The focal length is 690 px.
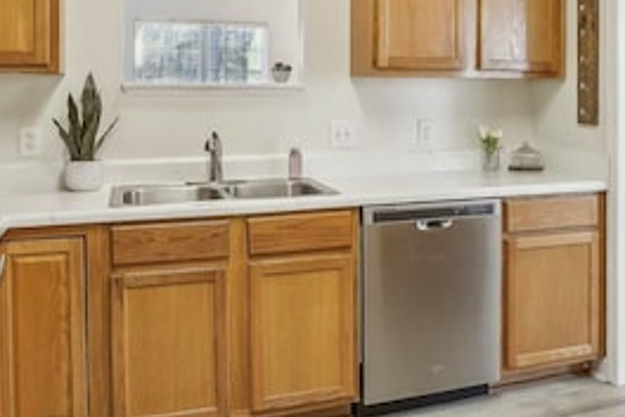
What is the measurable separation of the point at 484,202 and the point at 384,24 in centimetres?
89

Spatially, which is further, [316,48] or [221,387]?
[316,48]

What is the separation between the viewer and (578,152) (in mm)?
3178

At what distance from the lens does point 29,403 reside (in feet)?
8.56

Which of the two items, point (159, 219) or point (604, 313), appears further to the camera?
point (604, 313)

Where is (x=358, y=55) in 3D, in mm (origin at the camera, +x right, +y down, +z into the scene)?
(222, -720, 3176)

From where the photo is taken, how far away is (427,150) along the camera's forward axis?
3.45 metres

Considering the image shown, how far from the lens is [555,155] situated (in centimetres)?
336

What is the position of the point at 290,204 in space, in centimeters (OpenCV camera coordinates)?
(-7, -3, 265)

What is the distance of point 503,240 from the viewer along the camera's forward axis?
2902 millimetres

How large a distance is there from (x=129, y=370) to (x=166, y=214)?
56 centimetres

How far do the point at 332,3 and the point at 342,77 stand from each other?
0.35m

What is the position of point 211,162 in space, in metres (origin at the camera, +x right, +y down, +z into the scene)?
(-0.42, -0.22, 3.10)

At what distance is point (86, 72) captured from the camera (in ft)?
9.92

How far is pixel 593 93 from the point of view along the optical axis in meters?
3.04

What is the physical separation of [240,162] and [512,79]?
142cm

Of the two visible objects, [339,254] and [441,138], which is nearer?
[339,254]

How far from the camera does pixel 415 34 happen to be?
9.84 feet

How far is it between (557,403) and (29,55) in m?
2.52

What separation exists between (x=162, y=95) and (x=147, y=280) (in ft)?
2.97

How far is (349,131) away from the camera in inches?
131
